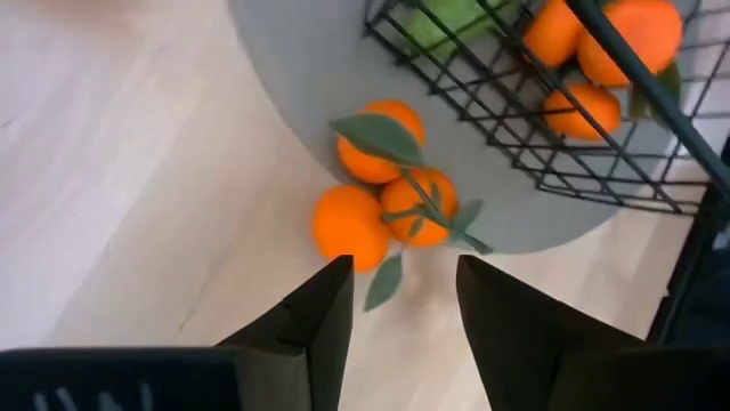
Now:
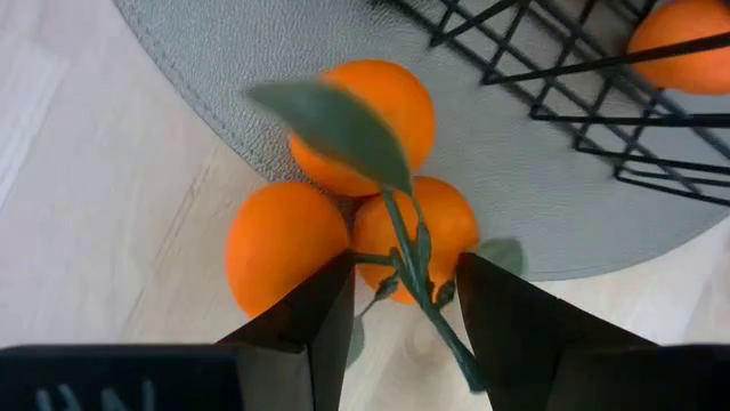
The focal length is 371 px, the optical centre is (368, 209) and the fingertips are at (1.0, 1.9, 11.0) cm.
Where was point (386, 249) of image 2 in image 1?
[409, 205]
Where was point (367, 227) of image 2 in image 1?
[392, 198]
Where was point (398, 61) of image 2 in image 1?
[408, 101]
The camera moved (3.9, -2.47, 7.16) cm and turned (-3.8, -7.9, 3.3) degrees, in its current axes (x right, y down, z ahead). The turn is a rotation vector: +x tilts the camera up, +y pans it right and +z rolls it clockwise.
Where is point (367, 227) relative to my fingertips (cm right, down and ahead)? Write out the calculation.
In image 1: (392, 198)
Lens distortion: small
With the camera's turn undone = (392, 198) rotated by (3.8, 7.9, -3.3) degrees = (443, 170)
Shift in x = 443 − 367 = 76 px
Pixels from centre = 443 − 368 = 75 px
Depth = (focal length × move right − pixels from centre × move ahead) / shift = (371 × 3.9 − 75 × 7.16) / 76 = (1446.9 − 537) / 76 = 909.9 / 76 = 12.0 cm
Right of the camera = (x − centre x) × depth / focal length = (367 − 368) × 12.0 / 371 = 0.0 cm
Down from the camera = (y − centre y) × depth / focal length = (227 − 209) × 12.0 / 371 = 0.6 cm
Offset = (right, down, depth) − fingertips = (0.0, 0.6, 12.0) − (1.0, 1.9, 11.0) = (-1.0, -1.3, 1.0) cm
Between the fingers? maybe
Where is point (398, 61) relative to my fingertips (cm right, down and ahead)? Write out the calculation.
In image 1: (408, 101)
Lens distortion: small
With the camera's turn undone = (408, 101) rotated by (3.8, 7.9, -3.3) degrees = (455, 67)
Shift in x = 455 − 398 = 57 px
Pixels from centre = 455 − 368 = 87 px
Depth = (focal length × move right − pixels from centre × move ahead) / shift = (371 × 3.9 − 87 × 7.16) / 57 = (1446.9 − 622.92) / 57 = 823.98 / 57 = 14.5 cm
Right of the camera = (x − centre x) × depth / focal length = (398 − 368) × 14.5 / 371 = 1.2 cm
Down from the camera = (y − centre y) × depth / focal length = (61 − 209) × 14.5 / 371 = -5.8 cm
Offset = (right, down, depth) − fingertips = (1.2, -5.8, 14.5) − (1.0, 1.9, 11.0) = (0.2, -7.7, 3.5) cm
Between the fingers? no
